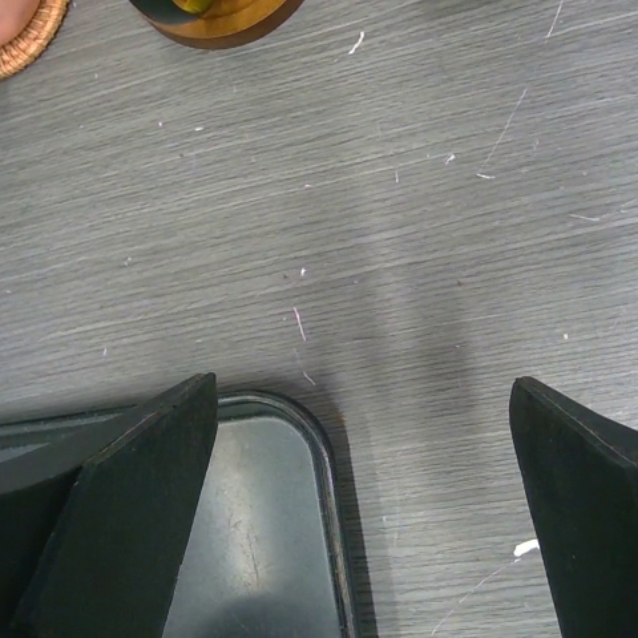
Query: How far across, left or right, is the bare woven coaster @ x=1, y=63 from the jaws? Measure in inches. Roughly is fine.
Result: Left by 8 in.
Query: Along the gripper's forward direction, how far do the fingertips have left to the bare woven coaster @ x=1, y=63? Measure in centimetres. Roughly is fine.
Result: ~20 cm.
